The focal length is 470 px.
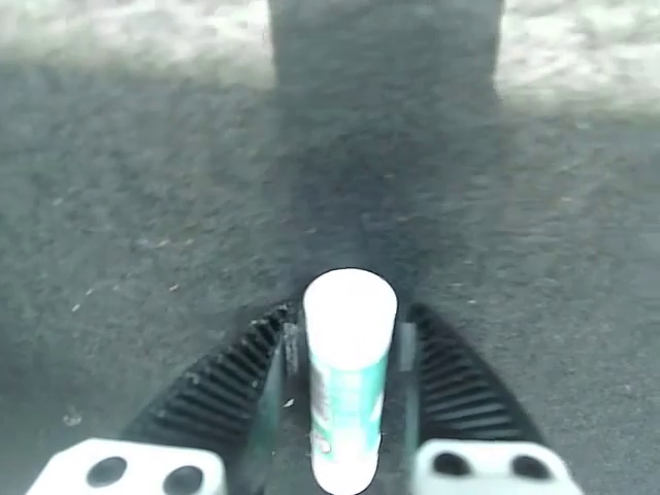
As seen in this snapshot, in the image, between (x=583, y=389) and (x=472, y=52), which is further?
(x=583, y=389)

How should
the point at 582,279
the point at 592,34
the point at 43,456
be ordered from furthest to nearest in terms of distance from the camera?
the point at 43,456 → the point at 582,279 → the point at 592,34

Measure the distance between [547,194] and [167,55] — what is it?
0.08 metres

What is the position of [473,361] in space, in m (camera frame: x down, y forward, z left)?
(0.026, 0.101, -0.032)

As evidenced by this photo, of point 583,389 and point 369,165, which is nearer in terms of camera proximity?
point 369,165

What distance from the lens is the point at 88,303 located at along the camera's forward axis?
0.447ft

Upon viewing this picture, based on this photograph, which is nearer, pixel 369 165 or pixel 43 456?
pixel 369 165

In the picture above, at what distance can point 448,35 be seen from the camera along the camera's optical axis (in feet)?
0.28

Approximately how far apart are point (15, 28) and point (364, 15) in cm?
6.6

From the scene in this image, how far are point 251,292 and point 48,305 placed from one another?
62 mm

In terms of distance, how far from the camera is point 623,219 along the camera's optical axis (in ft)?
0.35

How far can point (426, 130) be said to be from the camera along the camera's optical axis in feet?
0.32

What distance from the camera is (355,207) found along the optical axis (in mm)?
109

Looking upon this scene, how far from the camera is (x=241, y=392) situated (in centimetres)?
9.8

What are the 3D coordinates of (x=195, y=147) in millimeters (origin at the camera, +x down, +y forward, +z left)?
(-20, 102, 28)

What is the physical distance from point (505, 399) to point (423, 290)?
0.04 metres

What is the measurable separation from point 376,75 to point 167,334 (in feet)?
0.32

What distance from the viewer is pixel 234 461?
8.2 cm

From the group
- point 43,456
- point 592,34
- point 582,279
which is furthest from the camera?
point 43,456

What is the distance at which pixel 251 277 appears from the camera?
125 millimetres

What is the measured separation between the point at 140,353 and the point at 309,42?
0.360 feet

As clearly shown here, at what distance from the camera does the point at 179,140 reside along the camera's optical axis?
3.99 inches

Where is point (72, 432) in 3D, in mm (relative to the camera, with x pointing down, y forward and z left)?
(74, 180, 96)
